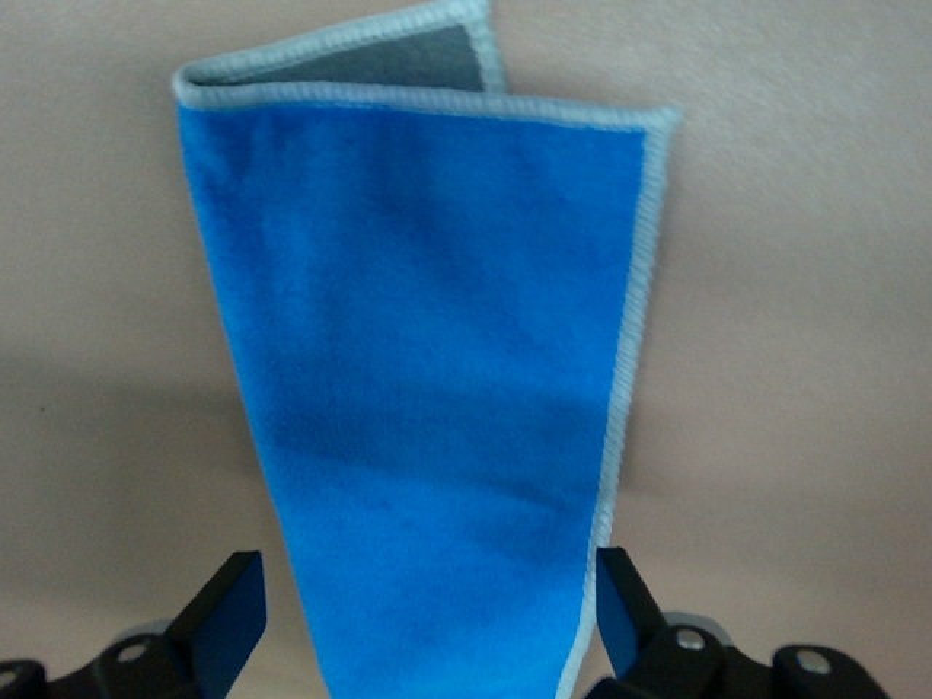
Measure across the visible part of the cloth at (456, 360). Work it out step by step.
True size ≈ 13.2 cm
Edges: (247, 412), (644, 314)
Size in the image = √((644 − 247)² + (412 − 314)²) = 409 px
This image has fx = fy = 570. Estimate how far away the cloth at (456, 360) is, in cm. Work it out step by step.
Depth = focal length × true size / size in the image = 570 × 13.2 / 409 = 18.4 cm
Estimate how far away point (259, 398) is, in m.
0.187
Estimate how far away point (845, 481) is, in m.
0.181
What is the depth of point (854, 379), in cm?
16.8
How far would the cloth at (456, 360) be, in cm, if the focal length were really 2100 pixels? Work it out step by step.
Depth = focal length × true size / size in the image = 2100 × 13.2 / 409 = 67.8 cm
